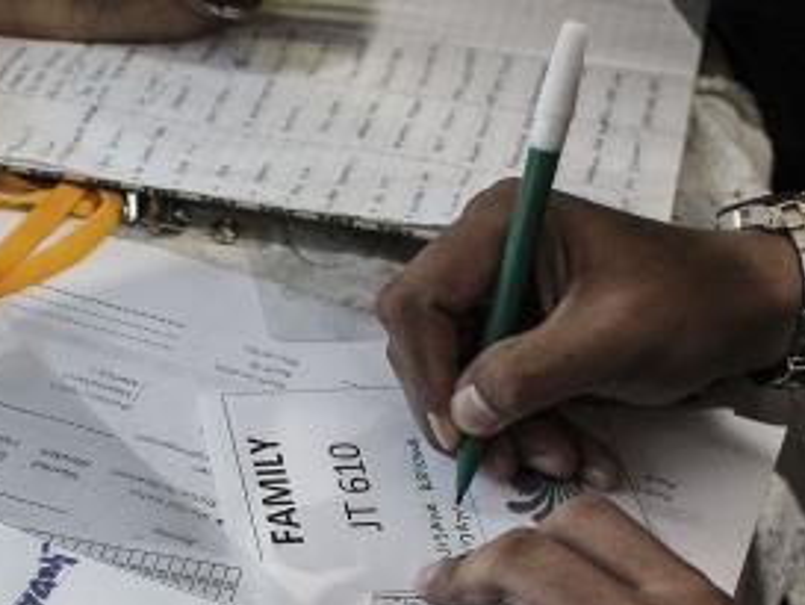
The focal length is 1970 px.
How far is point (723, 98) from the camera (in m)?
0.746
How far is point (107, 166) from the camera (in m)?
0.693
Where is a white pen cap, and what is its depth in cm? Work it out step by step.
Pixel: (558, 90)
Edges: (544, 149), (576, 22)
Span in the image = sqrt((576 - 544)**2 + (149 - 22)**2) = 131 px
Actual span ~ 3.5 cm
Depth = focal length * actual span / span in the image = 1970 * 3.5 / 131 = 52.6 cm
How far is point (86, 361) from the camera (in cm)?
63.1
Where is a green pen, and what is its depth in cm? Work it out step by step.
Pixel: (526, 216)
Edges: (455, 500), (573, 22)
Span in the image = sqrt((573 - 455)**2 + (500 - 22)**2) = 492 px
Actual span ~ 13.5 cm
Depth = focal length * actual span / span in the image = 1970 * 13.5 / 492 = 54.1 cm
